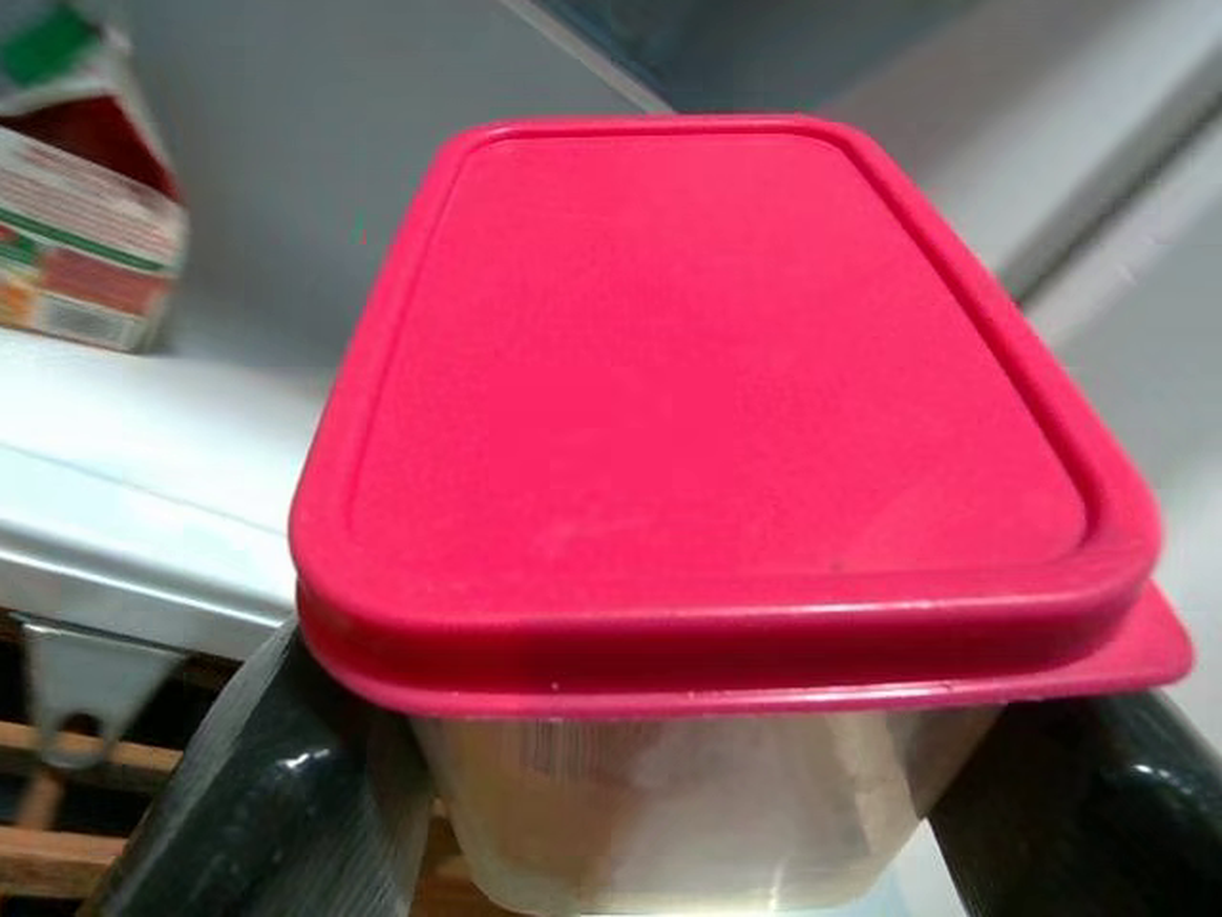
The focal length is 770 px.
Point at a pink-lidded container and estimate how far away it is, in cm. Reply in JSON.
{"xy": [707, 501], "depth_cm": 5.8}
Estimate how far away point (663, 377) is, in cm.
6.7
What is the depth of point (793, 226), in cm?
8.4
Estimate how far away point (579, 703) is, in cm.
5.4
